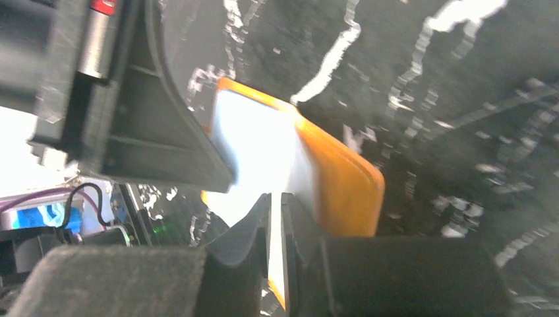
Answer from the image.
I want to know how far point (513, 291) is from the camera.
3.0 centimeters
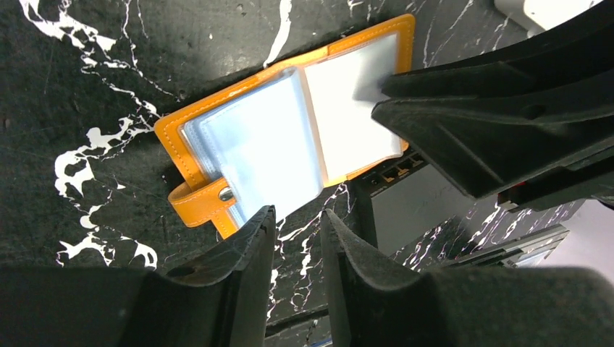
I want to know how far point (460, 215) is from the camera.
39.7 centimeters
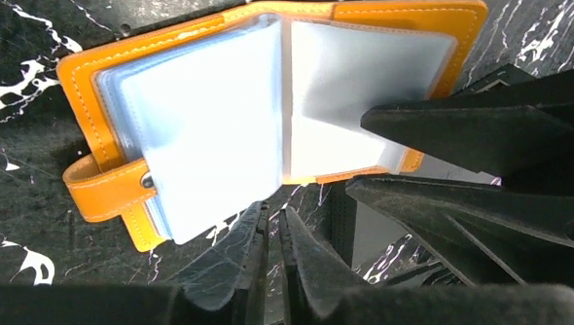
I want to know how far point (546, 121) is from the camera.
15.6 centimeters
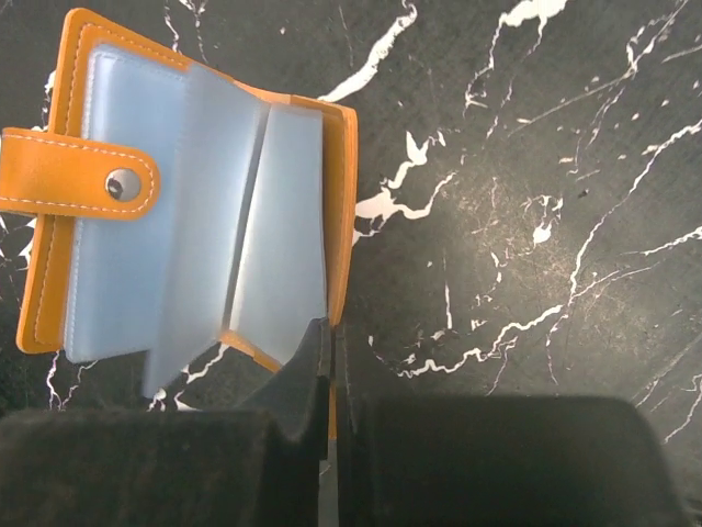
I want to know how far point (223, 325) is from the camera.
17.3 centimeters
